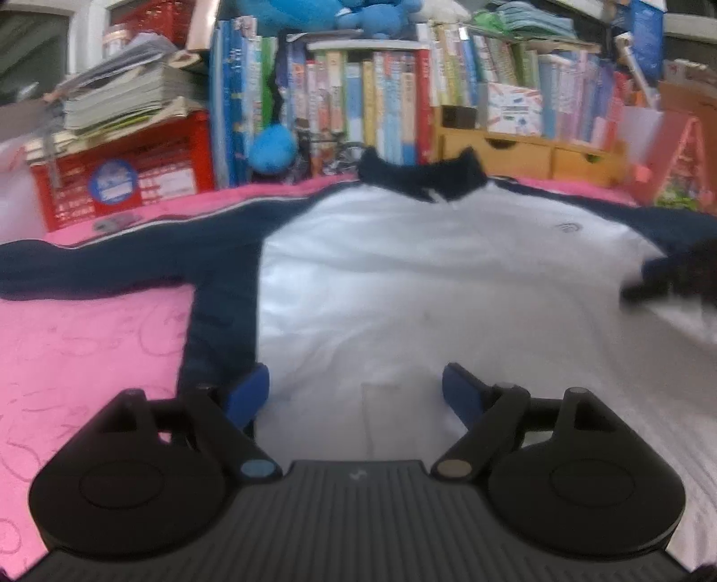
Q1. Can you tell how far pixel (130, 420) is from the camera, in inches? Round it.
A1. Approximately 3 inches.

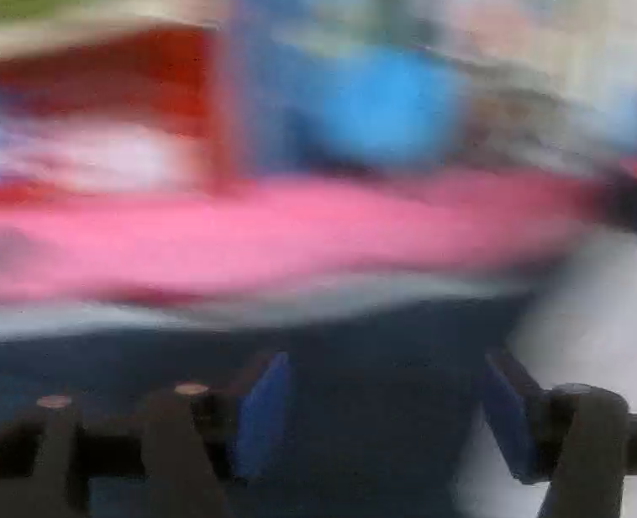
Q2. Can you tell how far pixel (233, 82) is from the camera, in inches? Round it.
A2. Approximately 15 inches.

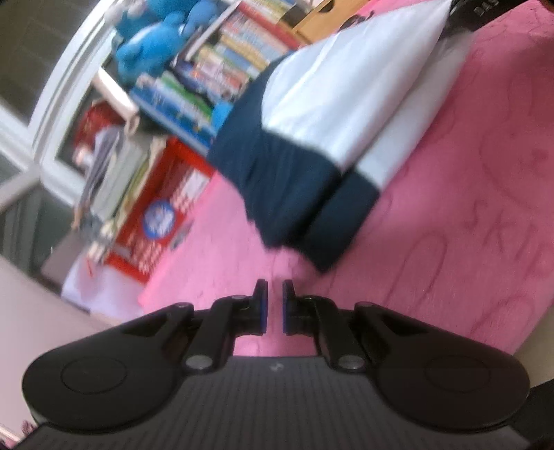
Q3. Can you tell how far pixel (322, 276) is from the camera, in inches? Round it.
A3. Approximately 6 inches.

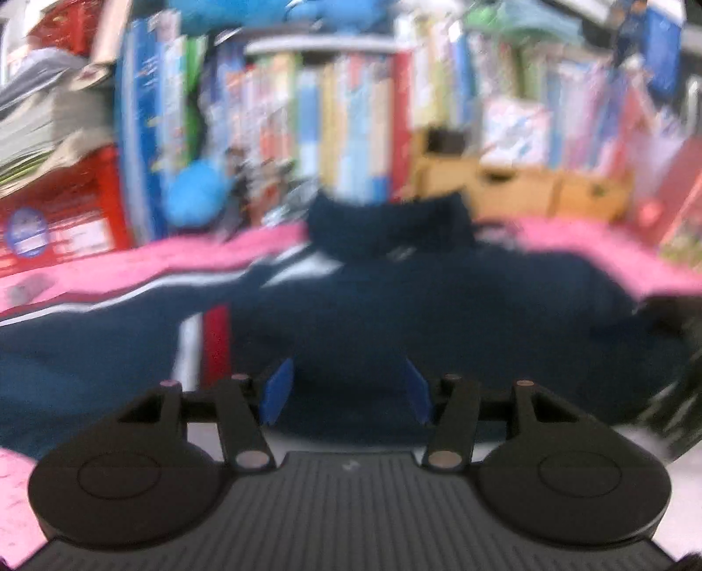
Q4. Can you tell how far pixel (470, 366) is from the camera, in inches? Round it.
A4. Approximately 8 inches.

